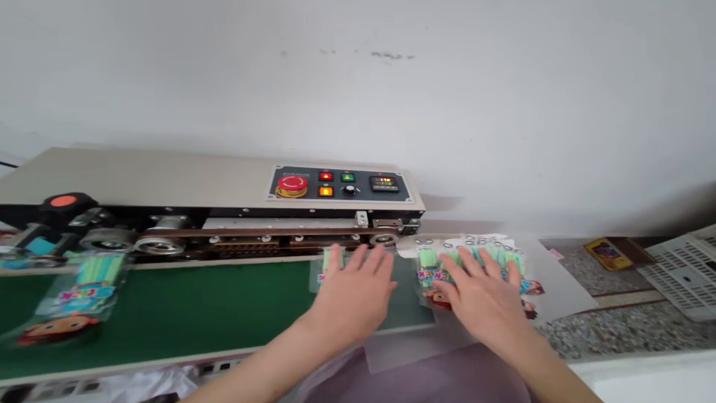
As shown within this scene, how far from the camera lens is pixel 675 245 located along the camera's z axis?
956 millimetres

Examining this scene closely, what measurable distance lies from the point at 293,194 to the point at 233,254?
157 mm

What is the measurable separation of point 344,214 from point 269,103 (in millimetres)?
358

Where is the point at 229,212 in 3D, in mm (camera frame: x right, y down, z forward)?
(-180, 23, 360)

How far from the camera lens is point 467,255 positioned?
0.336 meters

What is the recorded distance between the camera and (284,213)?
363mm

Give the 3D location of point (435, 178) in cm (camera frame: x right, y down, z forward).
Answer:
(29.9, -11.4, 87.3)

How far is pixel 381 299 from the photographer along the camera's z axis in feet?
0.800

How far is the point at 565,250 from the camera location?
1.128m

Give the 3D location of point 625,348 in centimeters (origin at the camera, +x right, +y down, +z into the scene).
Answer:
(104.3, 76.7, 75.3)

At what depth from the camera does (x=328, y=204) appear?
363 mm

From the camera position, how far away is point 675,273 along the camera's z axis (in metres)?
0.960

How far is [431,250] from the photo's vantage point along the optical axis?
0.390 m

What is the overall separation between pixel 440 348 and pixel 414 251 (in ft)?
0.576

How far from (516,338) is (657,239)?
1.737 m

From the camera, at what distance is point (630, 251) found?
1105 mm

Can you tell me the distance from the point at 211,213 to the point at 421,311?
0.360 meters
